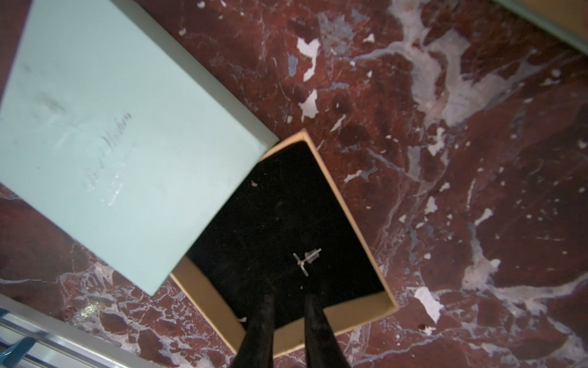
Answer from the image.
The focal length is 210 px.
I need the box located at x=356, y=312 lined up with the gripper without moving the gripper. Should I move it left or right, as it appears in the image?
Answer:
Left.
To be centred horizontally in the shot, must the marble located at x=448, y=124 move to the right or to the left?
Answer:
Left.
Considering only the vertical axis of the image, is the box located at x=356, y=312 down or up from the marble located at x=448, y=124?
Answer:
Down.
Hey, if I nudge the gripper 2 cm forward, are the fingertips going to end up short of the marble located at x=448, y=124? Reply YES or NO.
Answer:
YES.
